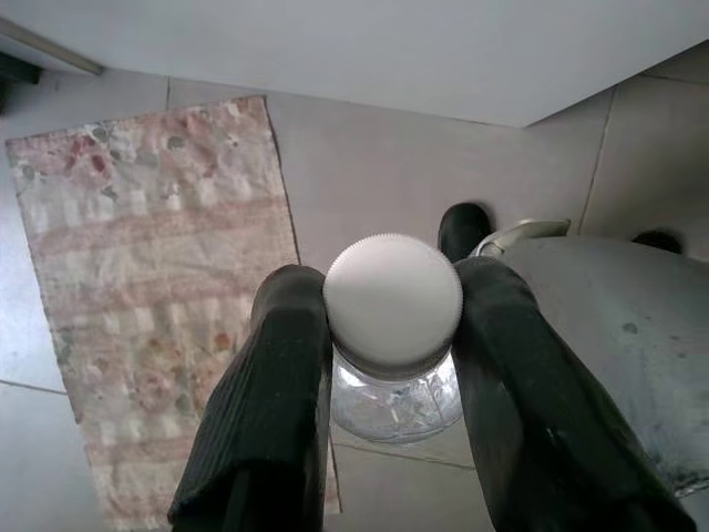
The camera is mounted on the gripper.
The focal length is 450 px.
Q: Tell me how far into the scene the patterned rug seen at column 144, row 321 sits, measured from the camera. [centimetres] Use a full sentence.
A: The estimated depth of the patterned rug seen at column 144, row 321 from the camera is 69.3 centimetres.
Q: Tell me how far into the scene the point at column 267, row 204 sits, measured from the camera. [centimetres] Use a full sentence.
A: The estimated depth of the point at column 267, row 204 from the camera is 64.9 centimetres.
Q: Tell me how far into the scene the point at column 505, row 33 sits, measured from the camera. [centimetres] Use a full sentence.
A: The estimated depth of the point at column 505, row 33 from the camera is 30.2 centimetres.
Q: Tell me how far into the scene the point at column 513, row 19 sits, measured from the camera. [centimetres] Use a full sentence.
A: The estimated depth of the point at column 513, row 19 from the camera is 28.2 centimetres.
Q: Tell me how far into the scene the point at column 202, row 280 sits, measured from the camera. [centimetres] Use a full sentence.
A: The estimated depth of the point at column 202, row 280 from the camera is 67.6 centimetres.
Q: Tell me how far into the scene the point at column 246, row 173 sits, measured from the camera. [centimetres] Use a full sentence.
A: The estimated depth of the point at column 246, row 173 from the camera is 64.6 centimetres.
